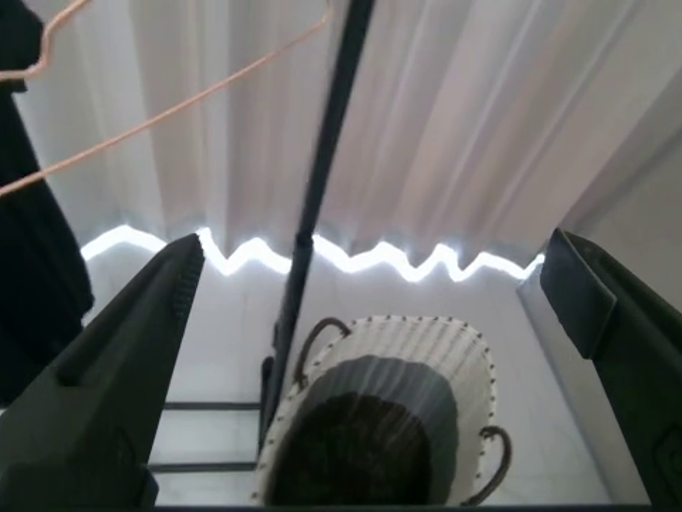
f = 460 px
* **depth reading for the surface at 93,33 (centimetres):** 94.0
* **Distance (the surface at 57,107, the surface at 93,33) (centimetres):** 22.2
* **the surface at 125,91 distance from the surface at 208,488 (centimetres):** 91.2
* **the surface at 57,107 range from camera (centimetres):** 105.9
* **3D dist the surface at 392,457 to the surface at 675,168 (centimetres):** 99.2
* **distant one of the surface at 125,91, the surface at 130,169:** surface at 130,169
